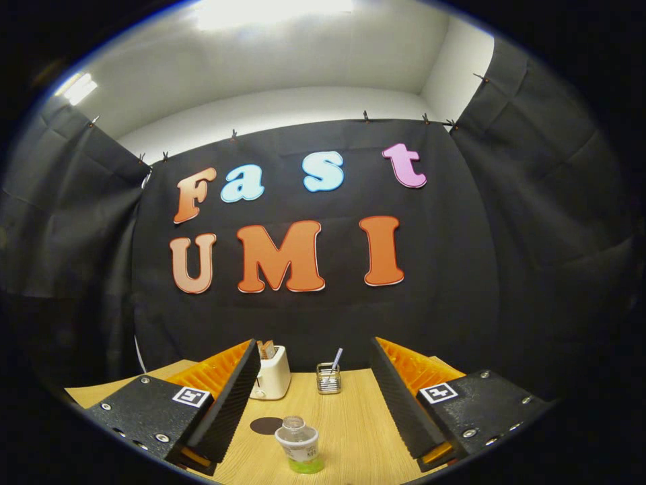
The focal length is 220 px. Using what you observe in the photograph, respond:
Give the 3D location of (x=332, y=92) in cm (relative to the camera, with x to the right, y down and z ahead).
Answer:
(12.0, -175.7, 174.7)

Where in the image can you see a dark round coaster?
(266, 426)

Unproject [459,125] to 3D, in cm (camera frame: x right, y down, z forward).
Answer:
(83.5, -81.9, 95.5)

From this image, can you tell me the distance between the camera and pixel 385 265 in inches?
30.67

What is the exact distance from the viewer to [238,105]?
5.788 ft

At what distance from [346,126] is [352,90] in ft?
4.339

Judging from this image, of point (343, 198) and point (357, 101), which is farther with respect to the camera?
point (357, 101)

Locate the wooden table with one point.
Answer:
(348,418)

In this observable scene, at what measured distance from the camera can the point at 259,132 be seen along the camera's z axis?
3.676ft

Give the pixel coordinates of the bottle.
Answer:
[299, 444]

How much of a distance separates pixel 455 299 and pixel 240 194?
1.049 m

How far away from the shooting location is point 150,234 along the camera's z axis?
94.6 centimetres

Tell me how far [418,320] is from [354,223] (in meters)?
0.483

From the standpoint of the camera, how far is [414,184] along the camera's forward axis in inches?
34.57

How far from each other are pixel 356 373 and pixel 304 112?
83.77 inches

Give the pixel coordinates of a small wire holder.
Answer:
[329,378]

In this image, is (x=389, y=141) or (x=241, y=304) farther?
(x=389, y=141)

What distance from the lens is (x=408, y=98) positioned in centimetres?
171.0

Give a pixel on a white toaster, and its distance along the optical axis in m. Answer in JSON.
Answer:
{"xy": [273, 372], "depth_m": 0.486}

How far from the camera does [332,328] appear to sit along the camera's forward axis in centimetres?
73.1

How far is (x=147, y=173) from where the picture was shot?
3.722 ft
